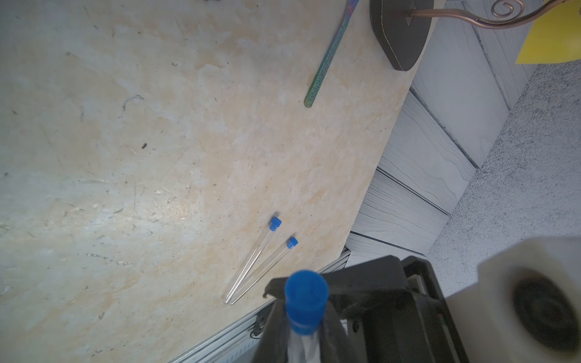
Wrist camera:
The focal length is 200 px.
Operator: If the two objects were slid sideways until they lined up along the camera's line of sight, which would be blocked from view, the blue cap @ <303, 320> or the test tube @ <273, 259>?
Robot: The test tube.
Operator: Would the test tube need a longer hook than the blue cap @ <303, 320> to pull it in to the camera?
Robot: Yes.
